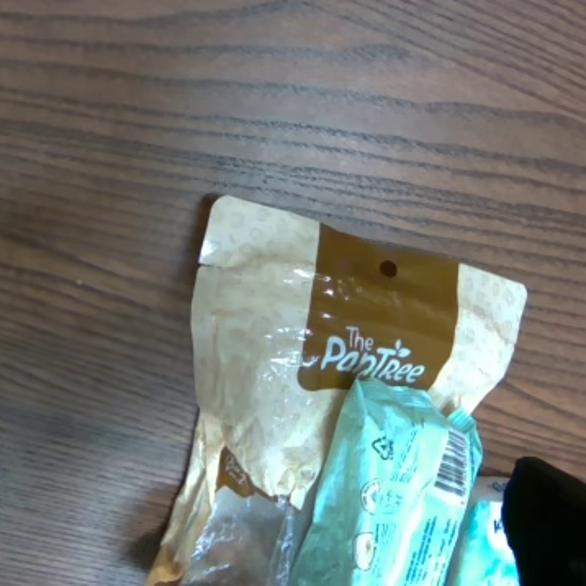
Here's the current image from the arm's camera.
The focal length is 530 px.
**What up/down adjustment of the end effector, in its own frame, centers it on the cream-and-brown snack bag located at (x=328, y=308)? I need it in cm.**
down by 2.1

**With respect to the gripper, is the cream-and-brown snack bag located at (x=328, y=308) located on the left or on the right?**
right

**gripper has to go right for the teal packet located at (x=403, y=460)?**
Yes.

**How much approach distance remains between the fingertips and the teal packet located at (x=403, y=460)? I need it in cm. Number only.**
8.2

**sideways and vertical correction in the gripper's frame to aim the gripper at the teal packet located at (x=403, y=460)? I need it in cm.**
right by 6.1, down by 7.3

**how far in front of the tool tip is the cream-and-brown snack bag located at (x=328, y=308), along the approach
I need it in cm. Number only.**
10.7

